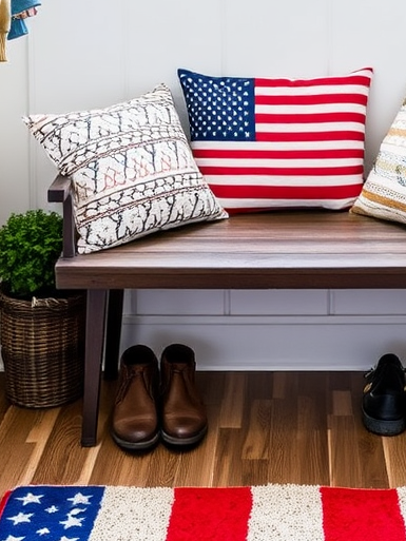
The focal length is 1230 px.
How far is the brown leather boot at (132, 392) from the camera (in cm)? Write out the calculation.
Opposite edges: (135, 345), (134, 453)
True size ≈ 28.5 cm
Apparent size = √((135 − 134)² + (453 − 345)²) = 108 px
Distance = focal length × true size ÷ apparent size = 1230 × 28.5 ÷ 108 = 324.6 cm
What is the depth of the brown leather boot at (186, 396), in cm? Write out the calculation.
Opposite edges: (180, 344), (184, 449)
True size ≈ 28.1 cm
Apparent size = √((184 − 180)² + (449 − 344)²) = 105 px
Distance = focal length × true size ÷ apparent size = 1230 × 28.1 ÷ 105 = 329.2 cm
